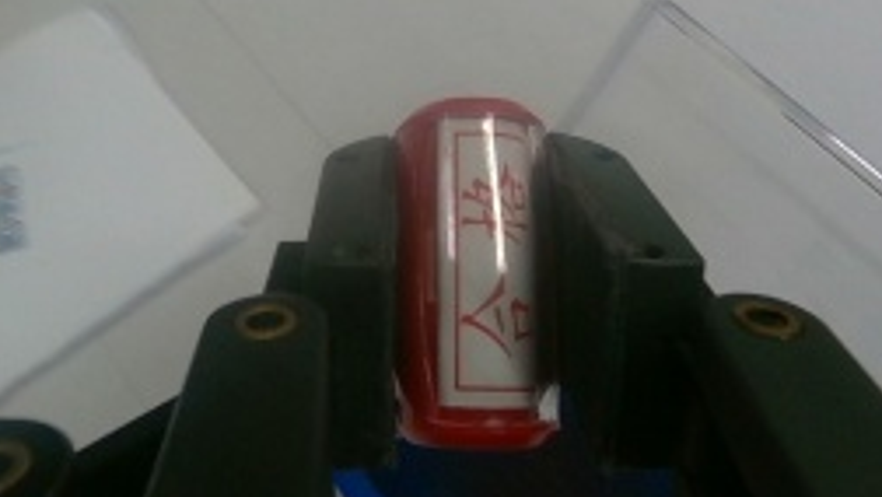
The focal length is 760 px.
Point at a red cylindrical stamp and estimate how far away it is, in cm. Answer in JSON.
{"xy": [470, 383], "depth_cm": 9.0}
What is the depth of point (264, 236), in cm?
23.6
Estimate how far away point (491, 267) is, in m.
0.093
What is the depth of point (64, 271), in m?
0.226
